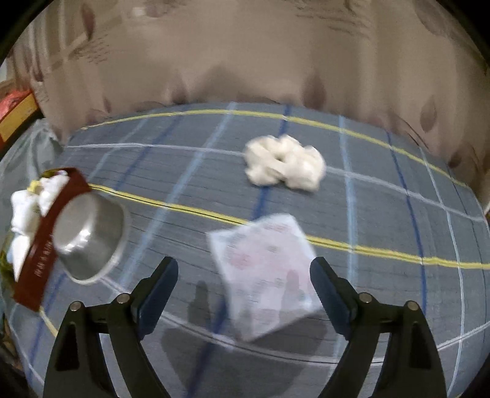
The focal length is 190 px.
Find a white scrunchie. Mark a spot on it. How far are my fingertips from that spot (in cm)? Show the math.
Where the fingertips would meet: at (246, 259), depth ≈ 12.9 cm
White scrunchie: at (284, 165), depth ≈ 18.9 cm
Forward = object depth - fingertip depth = 18.9 - 12.9 = 6.0 cm
Right of the fingertips ≈ 4.0 cm
Down from the fingertips ≈ -8.0 cm
Distance = sqrt(forward^2 + right^2 + down^2) = sqrt(6.0^2 + 4.0^2 + (-8.0)^2) = 10.8 cm
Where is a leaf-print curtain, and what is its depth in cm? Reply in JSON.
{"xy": [245, 61], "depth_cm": 26.5}
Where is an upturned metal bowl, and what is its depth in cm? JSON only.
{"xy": [88, 235], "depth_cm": 14.2}
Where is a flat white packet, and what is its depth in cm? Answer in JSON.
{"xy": [266, 272], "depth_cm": 13.7}
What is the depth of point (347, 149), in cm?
24.9
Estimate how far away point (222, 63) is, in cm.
27.7
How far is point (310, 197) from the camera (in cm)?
20.1
